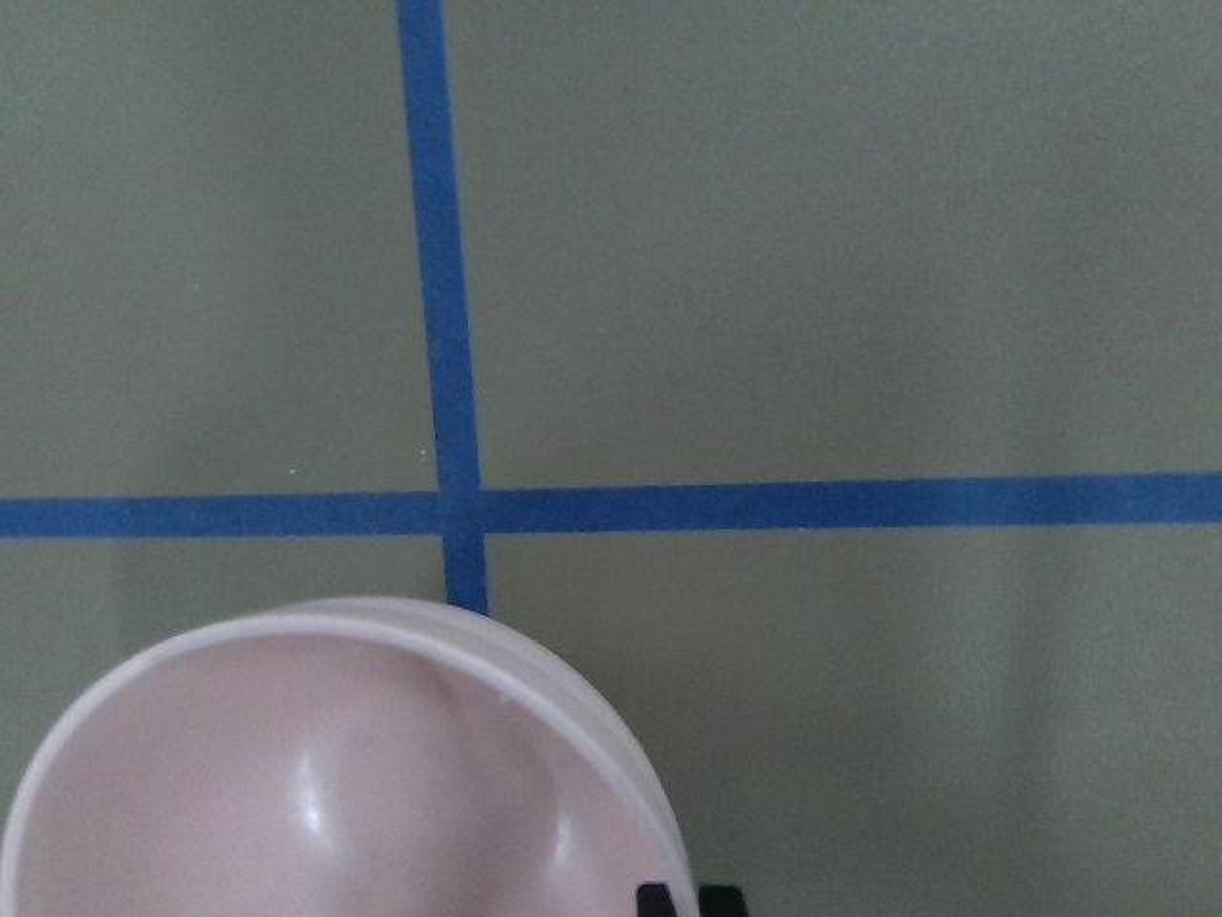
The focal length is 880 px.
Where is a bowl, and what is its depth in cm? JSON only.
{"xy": [327, 784], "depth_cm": 19.5}
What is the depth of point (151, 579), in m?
0.211
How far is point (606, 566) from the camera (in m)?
0.194
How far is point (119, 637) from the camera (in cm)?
21.4
